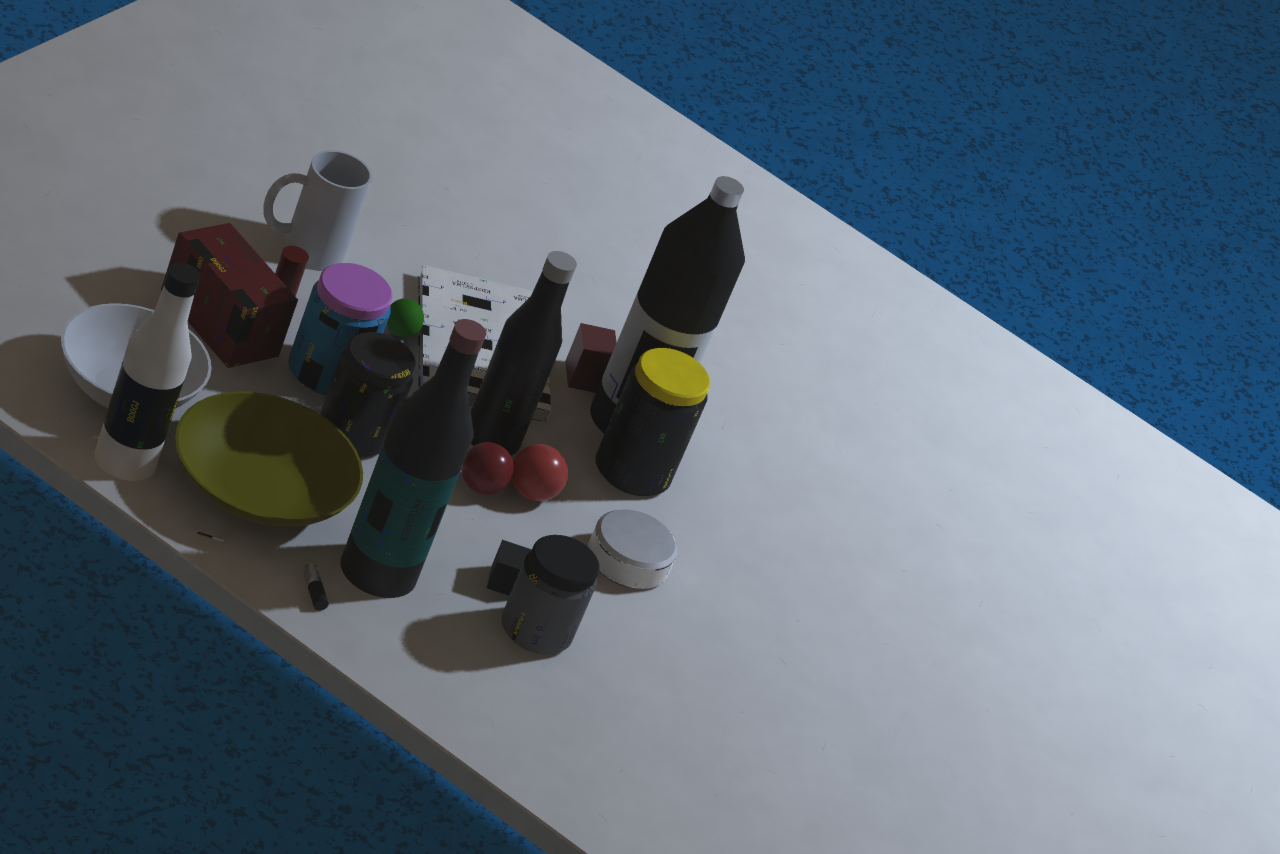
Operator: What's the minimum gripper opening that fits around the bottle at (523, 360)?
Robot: ~6 cm
